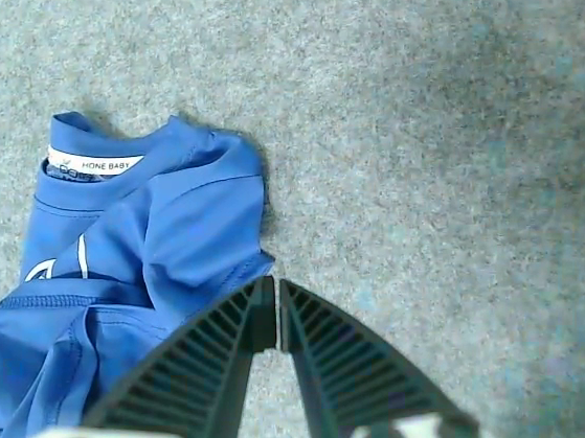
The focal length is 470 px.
The picture puts the point at (x=77, y=182) at a depth of 292 mm.
The picture puts the point at (x=195, y=404) at a depth of 87 mm.
The picture puts the crumpled blue shirt near (x=116, y=271) at a depth of 286 mm.
The picture puts the point at (x=171, y=160) at a depth of 285 mm.
The picture puts the point at (x=542, y=337) at a depth of 245 mm.
The picture puts the point at (x=520, y=208) at a depth of 246 mm.
A straight line from the crumpled blue shirt near (x=116, y=271) to the point at (x=542, y=337) would be 240 mm long.
